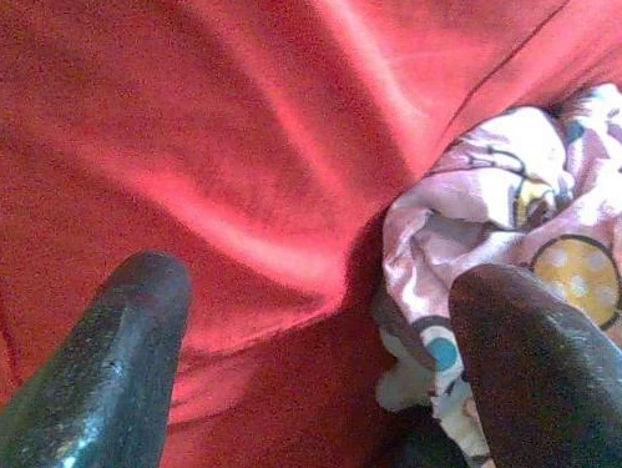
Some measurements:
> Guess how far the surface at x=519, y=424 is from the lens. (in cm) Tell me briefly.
7.8 cm, roughly.
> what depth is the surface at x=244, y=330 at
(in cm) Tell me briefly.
Roughly 31.9 cm.
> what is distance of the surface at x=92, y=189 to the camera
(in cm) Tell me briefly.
Somewhere near 16.8 cm.
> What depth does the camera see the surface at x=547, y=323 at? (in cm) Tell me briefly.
Approximately 7.4 cm.
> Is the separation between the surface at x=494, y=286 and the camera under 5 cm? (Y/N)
N.
